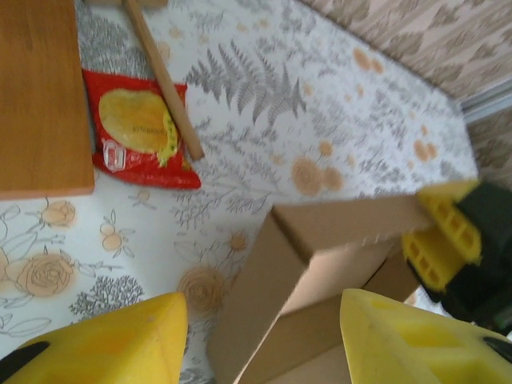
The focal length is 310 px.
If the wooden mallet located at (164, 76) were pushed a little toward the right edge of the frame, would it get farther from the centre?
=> no
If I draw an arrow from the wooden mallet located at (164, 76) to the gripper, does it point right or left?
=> right
